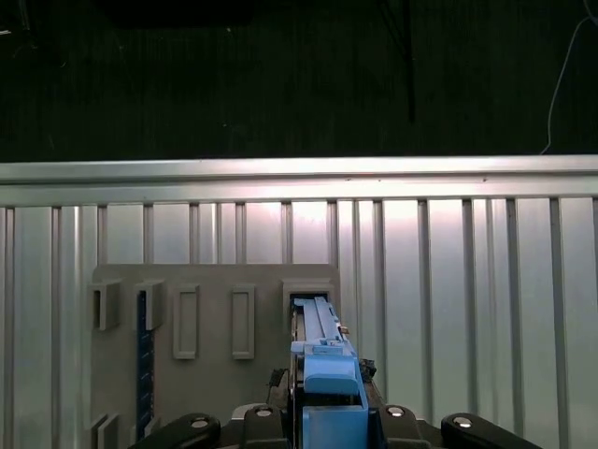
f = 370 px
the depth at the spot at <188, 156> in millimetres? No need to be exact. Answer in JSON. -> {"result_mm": 1142}
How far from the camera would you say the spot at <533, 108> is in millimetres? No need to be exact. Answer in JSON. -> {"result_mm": 1182}
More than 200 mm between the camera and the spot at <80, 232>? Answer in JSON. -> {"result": true}
